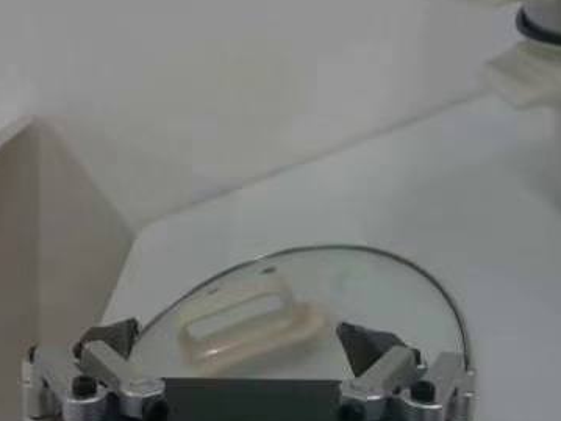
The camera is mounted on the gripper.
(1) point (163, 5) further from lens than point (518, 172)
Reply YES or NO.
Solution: YES
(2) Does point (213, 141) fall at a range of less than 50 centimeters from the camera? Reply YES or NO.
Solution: NO
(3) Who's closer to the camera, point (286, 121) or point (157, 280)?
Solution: Point (157, 280)
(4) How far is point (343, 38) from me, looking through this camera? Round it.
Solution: 60 centimeters
